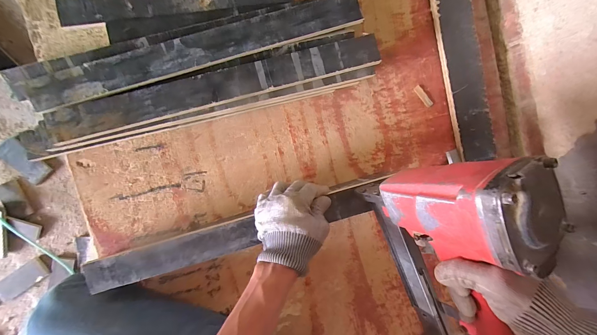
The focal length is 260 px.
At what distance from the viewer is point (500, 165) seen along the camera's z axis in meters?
0.212

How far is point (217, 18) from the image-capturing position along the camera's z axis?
42.4cm

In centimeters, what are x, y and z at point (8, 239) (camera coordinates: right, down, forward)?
(-114.5, 28.6, 102.3)

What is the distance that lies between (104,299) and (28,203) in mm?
972

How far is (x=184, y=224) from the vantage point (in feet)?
1.500

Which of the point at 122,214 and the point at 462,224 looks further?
the point at 122,214

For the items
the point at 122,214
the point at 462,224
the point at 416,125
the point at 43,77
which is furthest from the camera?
the point at 416,125

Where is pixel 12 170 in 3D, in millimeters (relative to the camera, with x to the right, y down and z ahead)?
(-1186, 11, 1075)

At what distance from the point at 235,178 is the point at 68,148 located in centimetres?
25.6

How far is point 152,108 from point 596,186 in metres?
0.716

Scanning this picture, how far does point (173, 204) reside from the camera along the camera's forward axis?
45.4 centimetres

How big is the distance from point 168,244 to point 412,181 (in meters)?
0.356

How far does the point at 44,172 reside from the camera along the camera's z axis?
1.021 metres

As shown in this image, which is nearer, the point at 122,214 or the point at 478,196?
the point at 478,196

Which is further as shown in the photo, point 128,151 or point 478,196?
point 128,151

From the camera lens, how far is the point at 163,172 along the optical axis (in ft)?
1.477

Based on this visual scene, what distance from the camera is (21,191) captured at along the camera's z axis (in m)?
1.019

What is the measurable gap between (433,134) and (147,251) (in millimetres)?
537

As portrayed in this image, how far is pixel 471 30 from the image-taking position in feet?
1.582

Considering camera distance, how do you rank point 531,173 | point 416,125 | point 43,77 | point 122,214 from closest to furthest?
1. point 531,173
2. point 43,77
3. point 122,214
4. point 416,125

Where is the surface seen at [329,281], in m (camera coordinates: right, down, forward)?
(0.058, 0.217, 0.490)

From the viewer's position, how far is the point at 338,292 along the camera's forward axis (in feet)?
1.622

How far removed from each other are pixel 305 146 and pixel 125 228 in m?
0.347
